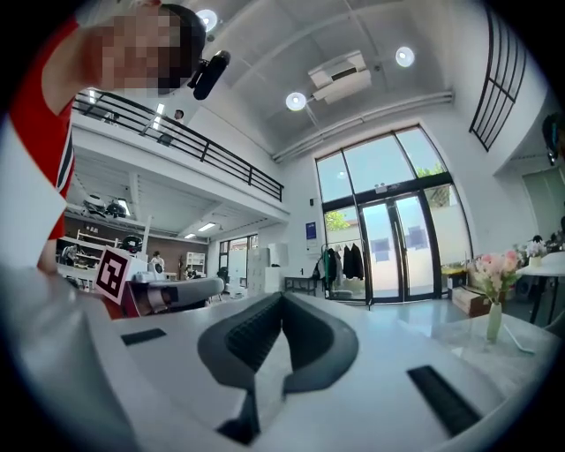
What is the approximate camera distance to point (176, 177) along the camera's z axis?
1.752 meters

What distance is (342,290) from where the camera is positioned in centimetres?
294.0

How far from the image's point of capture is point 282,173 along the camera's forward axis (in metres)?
4.445

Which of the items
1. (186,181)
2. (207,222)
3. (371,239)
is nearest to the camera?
(186,181)

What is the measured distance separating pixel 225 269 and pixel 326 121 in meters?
6.756

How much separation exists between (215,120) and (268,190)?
2.445m

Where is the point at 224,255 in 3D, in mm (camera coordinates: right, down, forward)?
(-2728, 1327, 5705)

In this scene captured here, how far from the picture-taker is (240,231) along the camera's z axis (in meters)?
5.081

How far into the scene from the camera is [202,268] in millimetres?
5765

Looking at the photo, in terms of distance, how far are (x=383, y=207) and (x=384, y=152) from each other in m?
1.630

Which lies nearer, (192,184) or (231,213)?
(192,184)

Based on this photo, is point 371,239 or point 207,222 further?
point 207,222

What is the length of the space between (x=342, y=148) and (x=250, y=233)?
4.211 metres

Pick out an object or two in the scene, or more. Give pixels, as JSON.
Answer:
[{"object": "vase", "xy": [494, 323]}]

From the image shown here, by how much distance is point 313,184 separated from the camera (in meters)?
3.630

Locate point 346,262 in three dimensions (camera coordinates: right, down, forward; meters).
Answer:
(1.307, 0.760, 2.602)

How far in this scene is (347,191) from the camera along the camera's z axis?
10.898ft

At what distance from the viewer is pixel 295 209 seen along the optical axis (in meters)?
3.831
